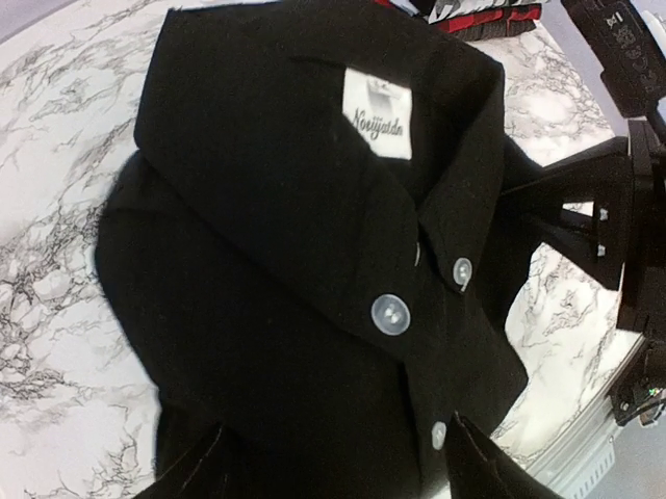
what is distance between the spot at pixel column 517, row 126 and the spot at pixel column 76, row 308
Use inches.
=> The straight-line distance between the spot at pixel column 517, row 126 and the spot at pixel column 76, row 308 is 18.8 in.
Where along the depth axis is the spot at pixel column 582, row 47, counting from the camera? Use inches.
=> From the lens, the spot at pixel column 582, row 47 is about 15.6 in away.
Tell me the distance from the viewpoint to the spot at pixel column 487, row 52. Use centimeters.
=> The distance between the lens and the spot at pixel column 487, row 52 is 36.9 cm.
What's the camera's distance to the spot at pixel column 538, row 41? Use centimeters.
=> The depth of the spot at pixel column 538, row 41 is 40.6 cm.
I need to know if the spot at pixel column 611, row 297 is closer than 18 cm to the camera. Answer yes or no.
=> No
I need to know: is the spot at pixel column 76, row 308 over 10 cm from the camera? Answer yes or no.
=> Yes
